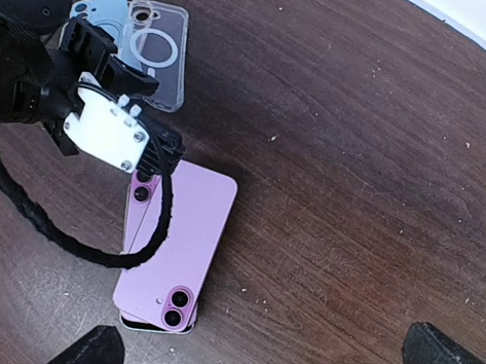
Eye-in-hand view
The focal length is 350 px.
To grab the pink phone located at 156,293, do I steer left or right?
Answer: Left.
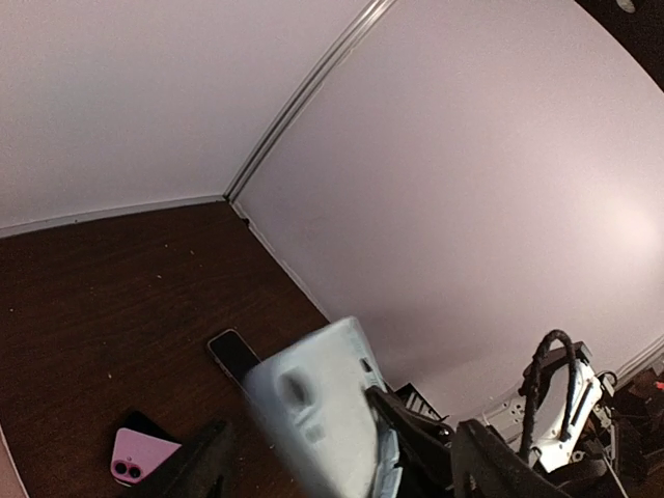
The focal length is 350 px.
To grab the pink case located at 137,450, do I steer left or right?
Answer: Left.
